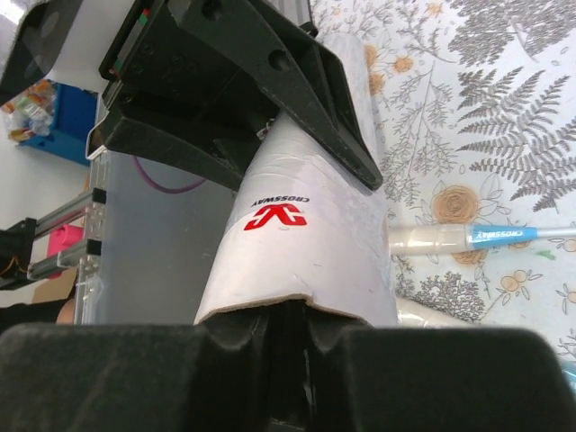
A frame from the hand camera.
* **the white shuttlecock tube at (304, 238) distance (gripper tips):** 5 cm
